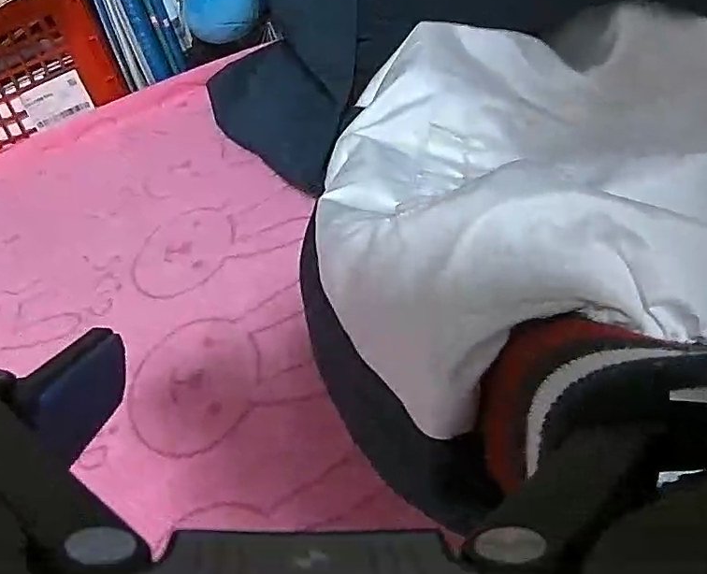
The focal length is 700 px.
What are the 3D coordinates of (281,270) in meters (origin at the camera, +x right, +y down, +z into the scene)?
(-0.033, -0.007, 0.321)

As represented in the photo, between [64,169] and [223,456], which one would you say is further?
[64,169]

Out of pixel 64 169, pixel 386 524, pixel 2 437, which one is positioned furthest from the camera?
pixel 64 169

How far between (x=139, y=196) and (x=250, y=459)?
229mm

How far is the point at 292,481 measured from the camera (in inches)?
9.12

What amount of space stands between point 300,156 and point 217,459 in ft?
0.601

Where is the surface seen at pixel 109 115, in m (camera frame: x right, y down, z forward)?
(-0.192, -0.132, 0.520)

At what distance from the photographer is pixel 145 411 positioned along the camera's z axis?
27.6 cm

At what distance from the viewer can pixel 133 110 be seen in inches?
20.42

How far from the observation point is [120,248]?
1.245 feet

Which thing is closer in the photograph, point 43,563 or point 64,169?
point 43,563

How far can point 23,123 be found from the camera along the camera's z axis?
0.537 meters

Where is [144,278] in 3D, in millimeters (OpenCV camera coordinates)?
(-107, -3, 351)

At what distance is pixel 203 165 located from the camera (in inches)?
16.68

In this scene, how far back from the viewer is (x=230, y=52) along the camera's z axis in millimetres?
535

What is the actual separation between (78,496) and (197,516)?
16.9cm

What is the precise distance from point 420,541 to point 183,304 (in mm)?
271

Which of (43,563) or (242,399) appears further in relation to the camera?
(242,399)

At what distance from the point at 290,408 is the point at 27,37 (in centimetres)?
41.1

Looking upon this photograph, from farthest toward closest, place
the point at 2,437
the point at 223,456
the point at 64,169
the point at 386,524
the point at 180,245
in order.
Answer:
the point at 64,169 > the point at 180,245 > the point at 223,456 > the point at 386,524 > the point at 2,437

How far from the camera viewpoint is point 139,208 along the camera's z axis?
40.9cm

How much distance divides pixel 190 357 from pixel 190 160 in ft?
0.599

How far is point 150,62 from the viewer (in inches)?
21.30
